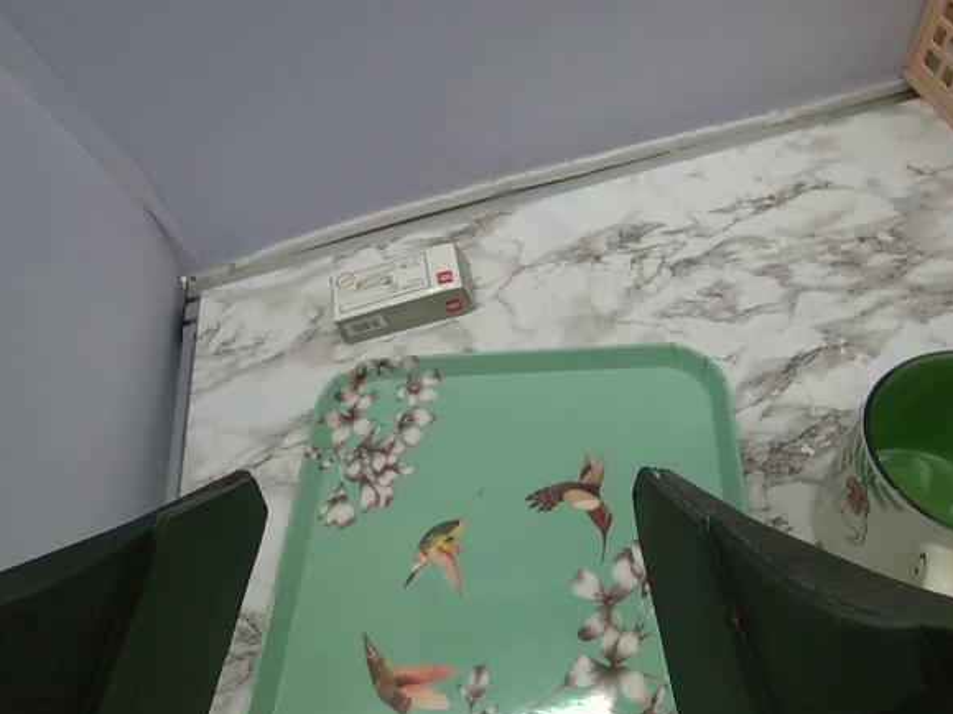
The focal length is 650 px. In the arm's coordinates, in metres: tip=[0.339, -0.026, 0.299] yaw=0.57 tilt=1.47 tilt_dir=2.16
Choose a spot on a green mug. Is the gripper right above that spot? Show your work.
Green mug: pixel (906, 509)
Going straight down, the gripper lands at: (559, 695)
Gap right in the picture: about 0.172 m
Gap up in the picture: about 0.051 m
Picture right, in the arm's axes = (cos(yaw), sin(yaw)) = (cos(0.57), sin(0.57)) = (0.842, 0.540)
Picture up, in the arm's axes = (-sin(yaw), cos(yaw)) = (-0.540, 0.842)
Move = gap right * picture right + gap up * picture up = 0.172 * (0.842, 0.540) + 0.051 * (-0.540, 0.842) = (0.117, 0.136) m
Target = tip + move = (0.339, -0.026) + (0.117, 0.136) = (0.456, 0.110) m
Distance to move = sqrt(0.117^2 + 0.136^2) = 0.179 m
Lined up (within 0.02 m)? 0.179 >= 0.02, so no
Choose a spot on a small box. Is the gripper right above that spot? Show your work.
Small box: pixel (400, 295)
Going straight down, the gripper lands at: (559, 695)
Gap right in the picture: about -0.102 m
Gap up in the picture: about 0.299 m
Picture right, in the arm's axes = (cos(yaw), sin(yaw)) = (cos(0.57), sin(0.57)) = (0.842, 0.540)
Picture up, in the arm's axes = (-sin(yaw), cos(yaw)) = (-0.540, 0.842)
Move = gap right * picture right + gap up * picture up = -0.102 * (0.842, 0.540) + 0.299 * (-0.540, 0.842) = (-0.247, 0.197) m
Target = tip + move = (0.339, -0.026) + (-0.247, 0.197) = (0.092, 0.171) m
Distance to move = sqrt((-0.247)^2 + 0.197^2) = 0.316 m
Lined up (within 0.02 m)? 0.316 >= 0.02, so no
